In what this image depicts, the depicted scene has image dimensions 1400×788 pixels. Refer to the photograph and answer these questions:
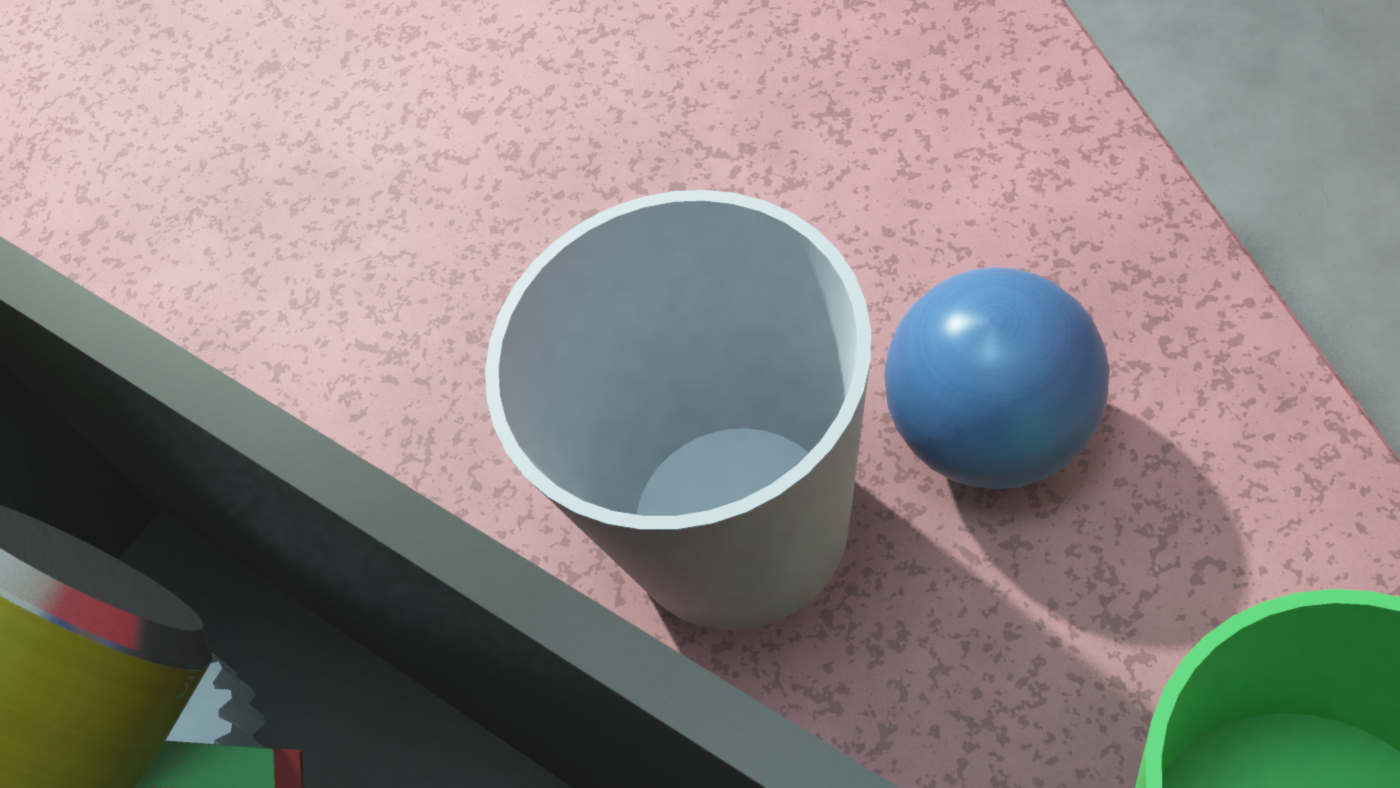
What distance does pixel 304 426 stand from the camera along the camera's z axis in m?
0.272

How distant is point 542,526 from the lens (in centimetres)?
44.7

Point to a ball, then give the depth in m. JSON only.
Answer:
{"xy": [996, 378], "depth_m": 0.386}

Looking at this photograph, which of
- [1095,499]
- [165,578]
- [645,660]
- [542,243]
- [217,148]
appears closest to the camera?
[645,660]

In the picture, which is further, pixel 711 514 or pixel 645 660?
pixel 711 514

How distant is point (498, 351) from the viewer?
0.364m

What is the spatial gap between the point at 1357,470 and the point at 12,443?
0.343 metres

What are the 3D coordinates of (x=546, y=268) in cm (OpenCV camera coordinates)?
(-3.6, -2.9, 37.5)

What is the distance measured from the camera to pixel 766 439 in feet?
1.457

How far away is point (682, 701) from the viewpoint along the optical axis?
0.778 feet

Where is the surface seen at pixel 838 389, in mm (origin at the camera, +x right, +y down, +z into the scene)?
(34, -1, 392)

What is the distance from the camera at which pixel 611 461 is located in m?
0.423

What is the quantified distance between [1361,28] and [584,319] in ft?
3.568

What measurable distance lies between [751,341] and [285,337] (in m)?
0.161

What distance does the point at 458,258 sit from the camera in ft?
1.630

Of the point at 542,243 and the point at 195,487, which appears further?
the point at 542,243

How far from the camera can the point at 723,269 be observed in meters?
0.393

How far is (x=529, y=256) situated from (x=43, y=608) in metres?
0.271
